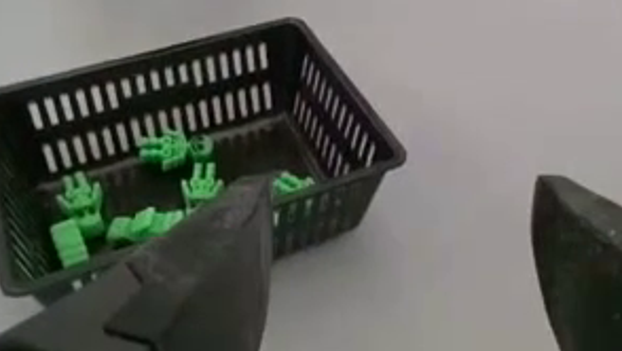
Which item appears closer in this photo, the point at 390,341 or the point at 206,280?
the point at 206,280

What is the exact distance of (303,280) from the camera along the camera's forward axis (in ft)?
0.99

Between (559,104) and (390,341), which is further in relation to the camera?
(559,104)

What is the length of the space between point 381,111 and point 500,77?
7.8 centimetres

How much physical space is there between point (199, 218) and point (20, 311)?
233 millimetres

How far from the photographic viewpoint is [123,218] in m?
0.31

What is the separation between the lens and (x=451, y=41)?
41.9cm

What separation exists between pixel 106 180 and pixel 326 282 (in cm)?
11.8

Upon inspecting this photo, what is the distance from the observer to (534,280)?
0.30 meters

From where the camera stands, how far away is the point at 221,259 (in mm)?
77

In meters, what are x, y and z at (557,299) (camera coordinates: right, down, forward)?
(0.035, 0.017, 0.098)

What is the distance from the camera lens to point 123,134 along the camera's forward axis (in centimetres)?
34.4

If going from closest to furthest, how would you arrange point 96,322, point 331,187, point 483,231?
1. point 96,322
2. point 331,187
3. point 483,231

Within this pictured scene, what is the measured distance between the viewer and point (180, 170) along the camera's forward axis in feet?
1.11

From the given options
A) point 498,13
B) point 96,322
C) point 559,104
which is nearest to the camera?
point 96,322

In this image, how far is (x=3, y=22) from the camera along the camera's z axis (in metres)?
0.43

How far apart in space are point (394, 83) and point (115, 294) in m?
0.33

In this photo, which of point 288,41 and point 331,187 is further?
point 288,41

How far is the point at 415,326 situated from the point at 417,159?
0.09 metres

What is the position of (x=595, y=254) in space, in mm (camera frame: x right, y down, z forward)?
(36, 10, 86)

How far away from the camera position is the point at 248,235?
0.282ft

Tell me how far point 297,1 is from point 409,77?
4.03 inches

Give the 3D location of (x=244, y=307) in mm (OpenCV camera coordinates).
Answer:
(-8, 16, 86)
